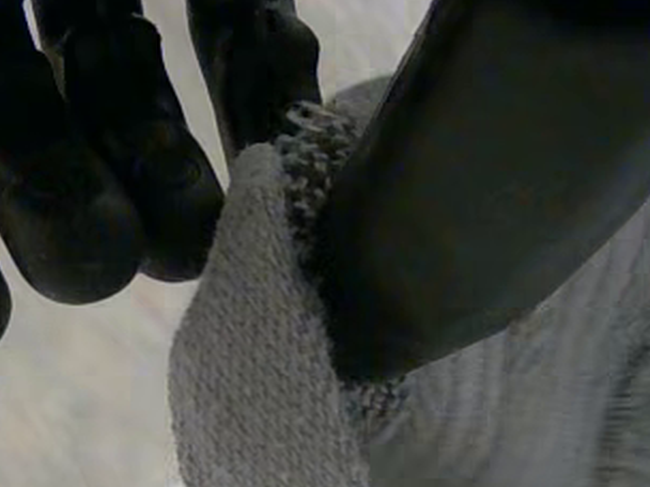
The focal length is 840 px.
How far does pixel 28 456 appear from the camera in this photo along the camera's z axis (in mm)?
627

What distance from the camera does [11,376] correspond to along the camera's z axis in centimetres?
62.5

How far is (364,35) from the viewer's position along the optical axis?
0.801 m

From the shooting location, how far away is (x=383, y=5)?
81.3 centimetres

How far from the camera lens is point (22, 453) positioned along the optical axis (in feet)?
2.047

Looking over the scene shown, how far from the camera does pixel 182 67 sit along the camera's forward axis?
71.6cm

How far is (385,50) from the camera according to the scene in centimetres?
81.4
